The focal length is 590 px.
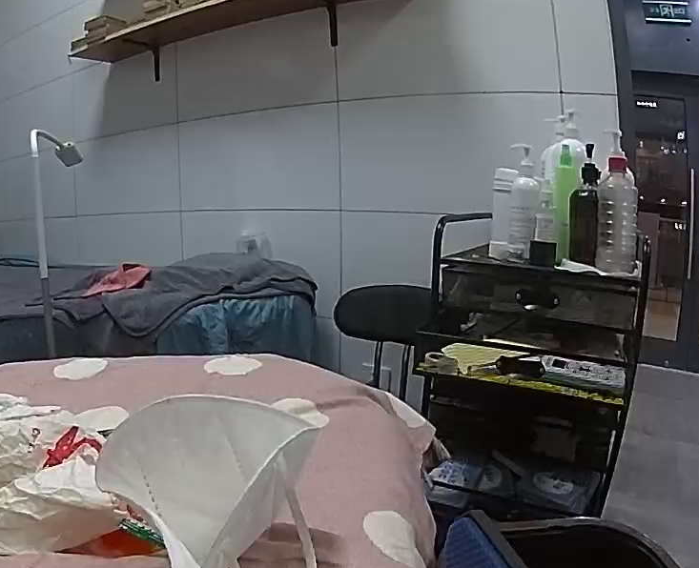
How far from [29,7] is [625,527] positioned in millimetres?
2827

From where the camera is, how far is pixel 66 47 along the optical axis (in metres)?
2.083

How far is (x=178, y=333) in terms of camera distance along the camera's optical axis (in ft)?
3.574

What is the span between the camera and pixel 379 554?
0.303 meters

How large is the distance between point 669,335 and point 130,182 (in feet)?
12.614

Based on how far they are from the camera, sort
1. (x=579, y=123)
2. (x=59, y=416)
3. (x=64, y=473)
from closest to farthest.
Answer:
1. (x=64, y=473)
2. (x=59, y=416)
3. (x=579, y=123)

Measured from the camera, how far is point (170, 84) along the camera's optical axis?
182.9cm

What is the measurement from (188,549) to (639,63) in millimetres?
4618

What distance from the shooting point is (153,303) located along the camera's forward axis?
43.07 inches

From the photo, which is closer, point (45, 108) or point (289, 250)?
point (289, 250)

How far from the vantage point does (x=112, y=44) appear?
1736mm

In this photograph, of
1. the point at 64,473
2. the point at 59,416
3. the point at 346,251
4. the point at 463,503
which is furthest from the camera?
the point at 346,251

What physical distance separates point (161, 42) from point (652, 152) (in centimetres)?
363.1

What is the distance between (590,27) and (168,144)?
1.351 metres

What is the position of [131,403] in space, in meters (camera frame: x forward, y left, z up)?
(0.561, 0.221, -0.121)

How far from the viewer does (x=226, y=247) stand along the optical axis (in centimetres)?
179.0

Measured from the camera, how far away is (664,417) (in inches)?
115.00

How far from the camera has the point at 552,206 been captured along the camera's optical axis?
964mm

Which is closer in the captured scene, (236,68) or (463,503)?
(463,503)

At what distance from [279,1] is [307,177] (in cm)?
50.5

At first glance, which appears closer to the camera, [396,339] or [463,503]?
[463,503]

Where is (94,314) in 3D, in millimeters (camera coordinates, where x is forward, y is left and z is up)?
(1046, 482, -52)

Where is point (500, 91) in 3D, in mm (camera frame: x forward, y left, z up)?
(1336, -377, 460)
